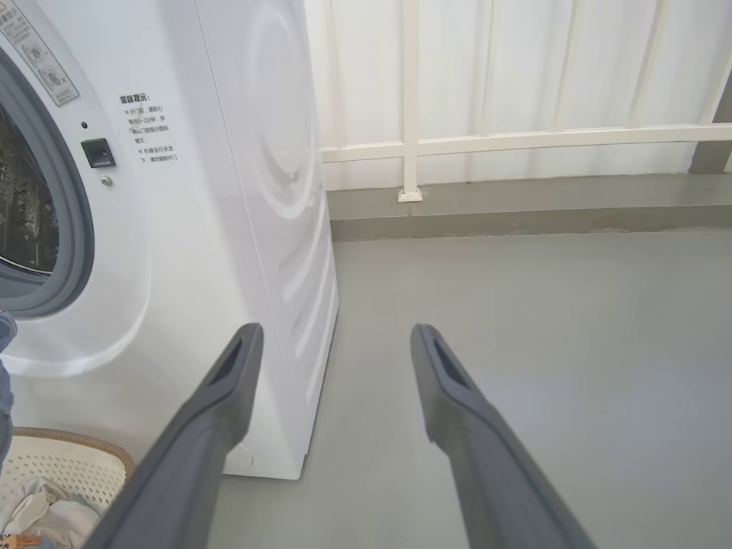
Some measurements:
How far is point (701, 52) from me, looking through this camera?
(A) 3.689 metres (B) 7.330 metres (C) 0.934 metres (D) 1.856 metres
(C) 0.934 metres
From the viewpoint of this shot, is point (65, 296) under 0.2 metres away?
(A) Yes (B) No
(B) No
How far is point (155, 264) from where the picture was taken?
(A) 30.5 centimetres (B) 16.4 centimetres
(A) 30.5 centimetres
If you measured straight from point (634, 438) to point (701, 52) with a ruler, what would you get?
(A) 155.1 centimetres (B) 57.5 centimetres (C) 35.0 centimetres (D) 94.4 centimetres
(D) 94.4 centimetres
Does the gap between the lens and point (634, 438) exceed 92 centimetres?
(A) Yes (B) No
(B) No
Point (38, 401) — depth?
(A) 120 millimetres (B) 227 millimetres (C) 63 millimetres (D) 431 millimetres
(D) 431 millimetres
